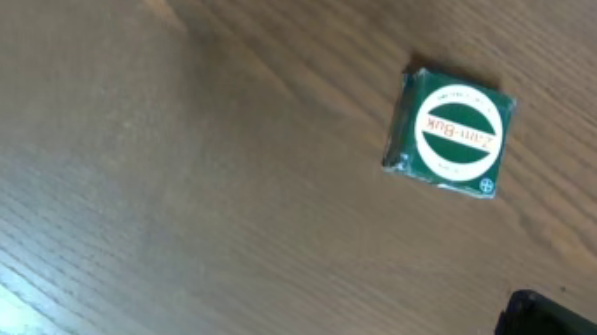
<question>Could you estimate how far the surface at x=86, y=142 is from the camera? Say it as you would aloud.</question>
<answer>thirty-one centimetres</answer>
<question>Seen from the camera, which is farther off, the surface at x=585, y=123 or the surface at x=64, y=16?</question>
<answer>the surface at x=585, y=123</answer>
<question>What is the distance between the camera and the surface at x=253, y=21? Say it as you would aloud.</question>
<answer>thirty-four centimetres</answer>
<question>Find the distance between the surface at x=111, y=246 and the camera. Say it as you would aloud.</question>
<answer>thirty-two centimetres</answer>
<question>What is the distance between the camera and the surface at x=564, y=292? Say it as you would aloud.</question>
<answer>forty centimetres</answer>
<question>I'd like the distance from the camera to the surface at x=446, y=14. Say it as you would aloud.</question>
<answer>thirty-eight centimetres</answer>
